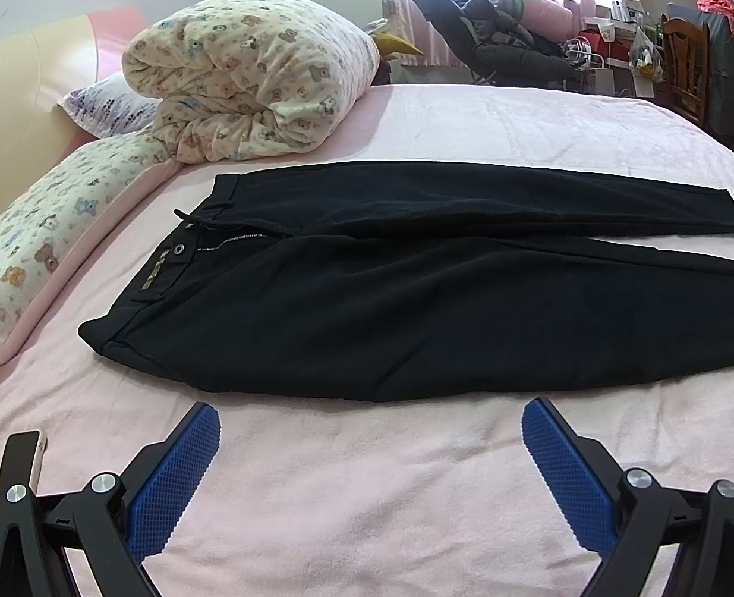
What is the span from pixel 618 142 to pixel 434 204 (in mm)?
575

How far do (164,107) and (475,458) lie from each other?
2.706 feet

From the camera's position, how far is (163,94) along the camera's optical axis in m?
0.624

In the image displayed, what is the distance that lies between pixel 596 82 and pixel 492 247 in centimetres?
190.9

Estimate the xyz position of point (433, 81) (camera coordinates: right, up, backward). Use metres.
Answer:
(0.412, 1.354, -1.988)

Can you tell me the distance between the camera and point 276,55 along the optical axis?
1.789 ft

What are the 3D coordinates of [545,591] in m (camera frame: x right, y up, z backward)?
(0.099, -0.164, -0.138)

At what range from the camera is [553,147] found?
59.7cm

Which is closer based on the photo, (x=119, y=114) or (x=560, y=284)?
(x=560, y=284)

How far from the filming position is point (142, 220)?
543 mm

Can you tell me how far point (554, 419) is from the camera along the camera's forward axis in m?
0.093

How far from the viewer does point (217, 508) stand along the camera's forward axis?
20.1cm

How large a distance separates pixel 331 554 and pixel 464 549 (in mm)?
76

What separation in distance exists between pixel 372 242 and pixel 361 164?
239 millimetres

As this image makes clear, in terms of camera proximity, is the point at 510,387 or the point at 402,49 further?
the point at 402,49

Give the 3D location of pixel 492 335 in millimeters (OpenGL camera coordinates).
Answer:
(101, -29, -283)

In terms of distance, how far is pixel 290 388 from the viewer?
0.262 meters

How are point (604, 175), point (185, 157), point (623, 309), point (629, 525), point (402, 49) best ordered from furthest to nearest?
point (402, 49) > point (185, 157) > point (604, 175) > point (623, 309) > point (629, 525)

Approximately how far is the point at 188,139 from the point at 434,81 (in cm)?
186.1

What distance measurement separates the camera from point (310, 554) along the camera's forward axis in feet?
0.575

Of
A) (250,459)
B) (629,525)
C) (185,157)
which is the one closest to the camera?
(629,525)

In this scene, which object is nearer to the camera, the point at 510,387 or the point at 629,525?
the point at 629,525

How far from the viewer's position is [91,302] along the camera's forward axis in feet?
1.278
